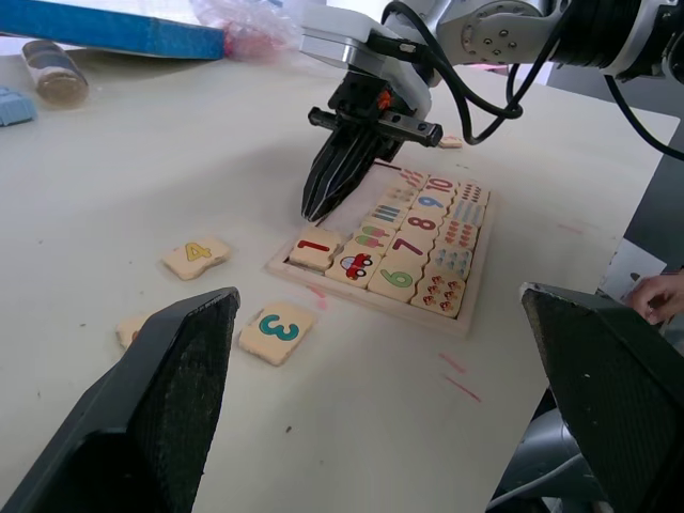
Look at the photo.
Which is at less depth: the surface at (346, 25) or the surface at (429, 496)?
the surface at (429, 496)
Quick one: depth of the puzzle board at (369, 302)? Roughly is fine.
248 mm
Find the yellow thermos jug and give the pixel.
The camera can't see the yellow thermos jug from here.
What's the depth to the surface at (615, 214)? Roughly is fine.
374 mm
